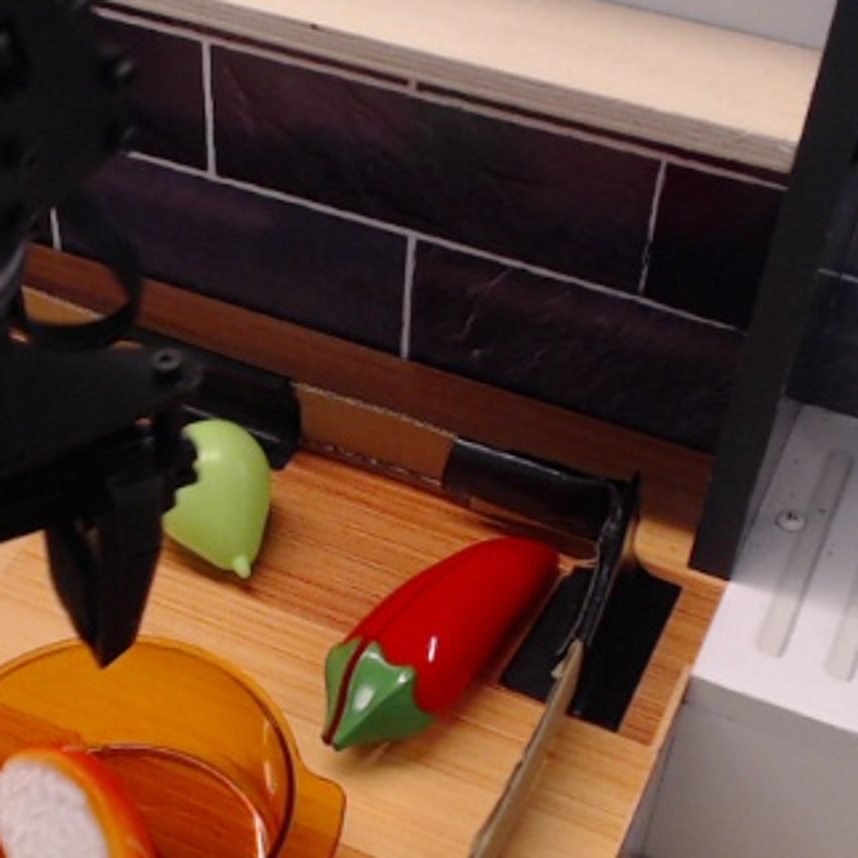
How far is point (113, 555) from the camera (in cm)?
30.8
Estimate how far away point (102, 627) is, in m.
0.32
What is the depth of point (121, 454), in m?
0.30
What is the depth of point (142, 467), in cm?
30.3
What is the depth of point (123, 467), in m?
0.30
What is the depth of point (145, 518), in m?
0.30
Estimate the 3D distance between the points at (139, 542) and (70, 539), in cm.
2.4
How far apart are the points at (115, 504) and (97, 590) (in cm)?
2.5
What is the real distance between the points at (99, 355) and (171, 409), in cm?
1.7
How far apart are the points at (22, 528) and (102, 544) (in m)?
0.02
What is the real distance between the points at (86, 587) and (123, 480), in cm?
3.5
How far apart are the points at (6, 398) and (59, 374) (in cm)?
2.8
